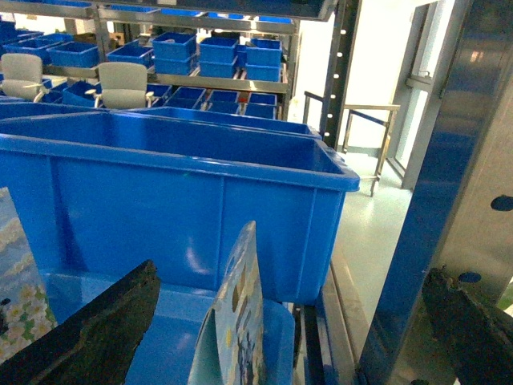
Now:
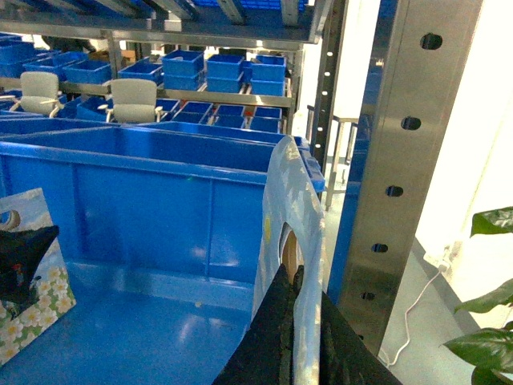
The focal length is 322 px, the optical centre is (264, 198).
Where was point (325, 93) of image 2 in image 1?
[336, 76]
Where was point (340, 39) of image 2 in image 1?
[356, 15]
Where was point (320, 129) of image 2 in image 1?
[329, 116]
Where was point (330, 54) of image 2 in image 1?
[343, 32]
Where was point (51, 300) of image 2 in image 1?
[25, 327]
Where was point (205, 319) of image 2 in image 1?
hidden
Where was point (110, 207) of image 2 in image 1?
[96, 208]
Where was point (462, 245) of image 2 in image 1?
hidden
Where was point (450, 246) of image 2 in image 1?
hidden
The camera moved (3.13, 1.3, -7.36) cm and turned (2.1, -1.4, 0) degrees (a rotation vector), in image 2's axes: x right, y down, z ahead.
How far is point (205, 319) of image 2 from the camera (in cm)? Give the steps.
In image 1: hidden, so can't triangulate
Estimated depth ≈ 41.3 cm
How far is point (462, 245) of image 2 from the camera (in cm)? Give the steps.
In image 1: hidden, so can't triangulate
Estimated depth ≈ 153.9 cm
